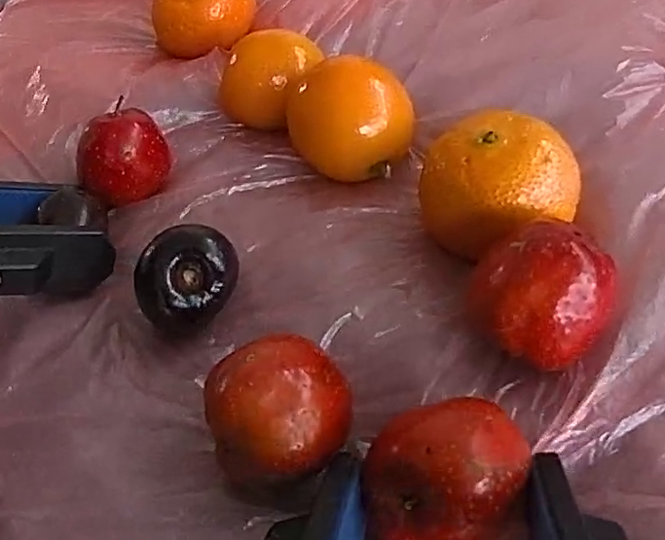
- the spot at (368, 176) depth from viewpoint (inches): 7.2
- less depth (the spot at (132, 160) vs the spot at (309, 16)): spot at (132, 160)
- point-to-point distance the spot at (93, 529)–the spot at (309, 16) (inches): 8.2
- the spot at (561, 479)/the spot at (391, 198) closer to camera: spot at (561, 479)
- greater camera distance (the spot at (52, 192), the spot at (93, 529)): spot at (52, 192)
